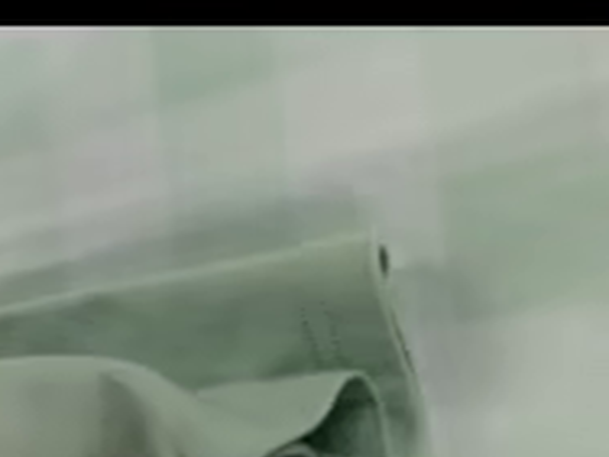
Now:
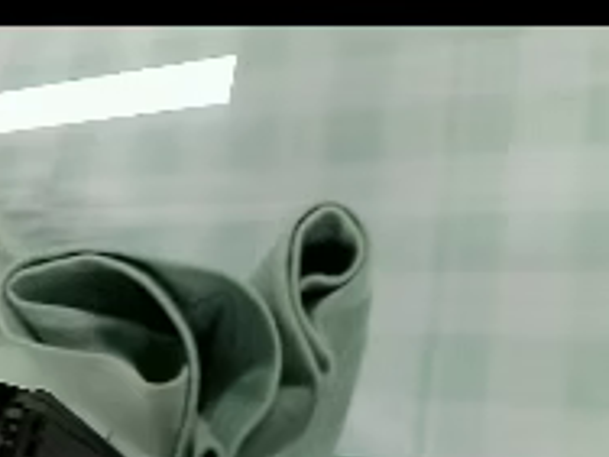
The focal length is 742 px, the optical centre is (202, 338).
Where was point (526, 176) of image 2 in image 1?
[87, 235]
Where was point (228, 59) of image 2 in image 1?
out of view
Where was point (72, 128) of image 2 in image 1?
out of view
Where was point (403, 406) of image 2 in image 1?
out of view
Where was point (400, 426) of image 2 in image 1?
out of view
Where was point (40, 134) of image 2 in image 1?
out of view
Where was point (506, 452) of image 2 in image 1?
out of view
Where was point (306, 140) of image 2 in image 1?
out of view
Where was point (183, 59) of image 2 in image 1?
out of view
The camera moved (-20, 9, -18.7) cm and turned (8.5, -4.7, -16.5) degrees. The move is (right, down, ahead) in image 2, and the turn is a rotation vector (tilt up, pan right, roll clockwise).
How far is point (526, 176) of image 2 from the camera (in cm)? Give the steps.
Same point in image 1: (87, 235)
Lens distortion: small
Without the rotation = (87, 235) rotated by (-8.5, 4.7, 16.5) degrees = (167, 326)
Parallax in x = 167 - 526 = -359 px
Pixels from centre = 167 - 202 = -35 px
Depth = (focal length * move right - pixels from centre * move ahead) / parallax = (742 * (-20) - (-35) * (-18.7)) / (-359) = (-14840 - 654.5) / (-359) = -15494.5 / (-359) = 43.2 cm
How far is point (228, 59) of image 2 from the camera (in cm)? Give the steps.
Same point in image 1: out of view, so can't triangulate
Estimated depth ≈ 56.8 cm
